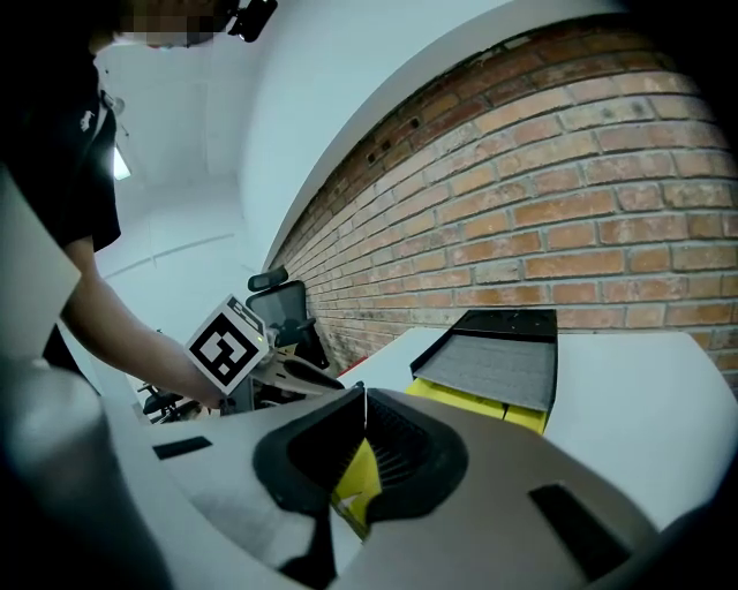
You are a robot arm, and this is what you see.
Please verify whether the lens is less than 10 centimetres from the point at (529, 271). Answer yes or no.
No.
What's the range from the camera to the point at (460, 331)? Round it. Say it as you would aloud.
Thirty-three centimetres.
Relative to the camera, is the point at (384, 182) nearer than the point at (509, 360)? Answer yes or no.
No.
